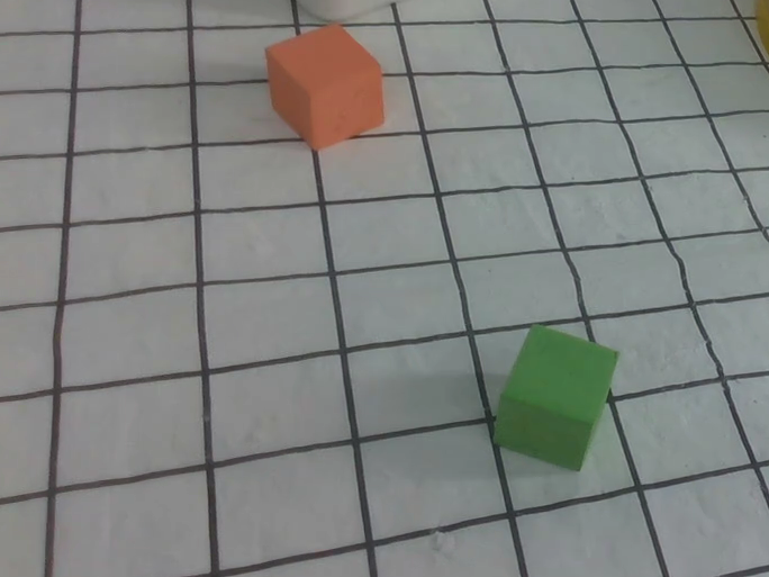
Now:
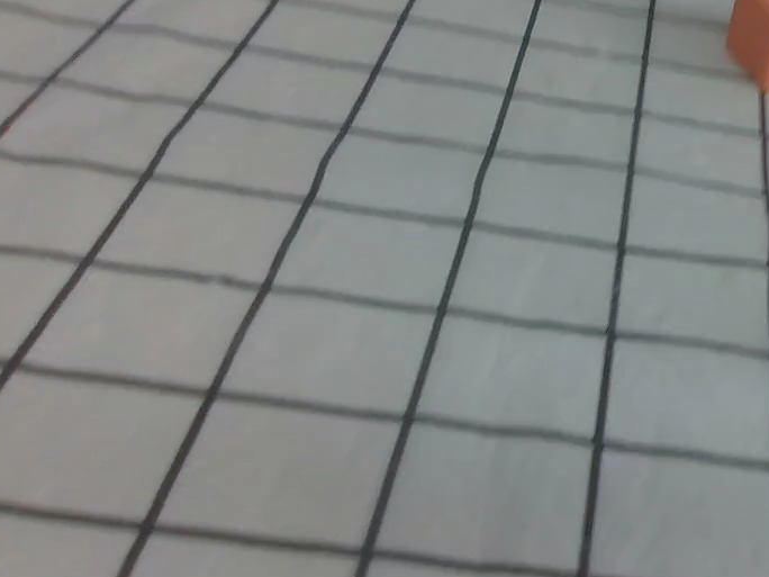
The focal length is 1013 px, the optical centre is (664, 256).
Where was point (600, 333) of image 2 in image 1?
[201, 467]
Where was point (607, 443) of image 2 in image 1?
[222, 572]
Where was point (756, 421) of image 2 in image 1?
[344, 509]
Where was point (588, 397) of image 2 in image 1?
[199, 534]
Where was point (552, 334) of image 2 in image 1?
[157, 482]
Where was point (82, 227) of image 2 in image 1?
out of view
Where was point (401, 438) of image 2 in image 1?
out of view
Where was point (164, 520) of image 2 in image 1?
out of view
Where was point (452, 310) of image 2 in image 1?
[62, 487]
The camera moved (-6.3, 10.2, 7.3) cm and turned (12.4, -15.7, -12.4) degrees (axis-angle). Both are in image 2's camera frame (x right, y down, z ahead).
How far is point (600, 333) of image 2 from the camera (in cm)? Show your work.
Match in image 1: (201, 467)
Lens distortion: small
Corrected for the turn = (201, 467) rotated by (-12.4, 15.7, 12.4) degrees = (433, 604)
Parallax in y = 604 - 333 = 271 px
Pixels from centre = 604 - 256 = 348 px
Depth = (focal length × move down - pixels from centre × move ahead) / parallax = (1013 × 10.2 - 348 × 7.3) / 271 = (10332.6 - 2540.4) / 271 = 7792.2 / 271 = 28.8 cm
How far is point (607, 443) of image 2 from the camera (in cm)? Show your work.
Match in image 1: (222, 572)
Lens distortion: small
Corrected for the turn = (222, 572) rotated by (-12.4, 15.7, 12.4) degrees = (422, 716)
Parallax in y = 716 - 443 = 273 px
Pixels from centre = 716 - 256 = 460 px
Depth = (focal length × move down - pixels from centre × move ahead) / parallax = (1013 × 10.2 - 460 × 7.3) / 273 = (10332.6 - 3358) / 273 = 6974.6 / 273 = 25.5 cm
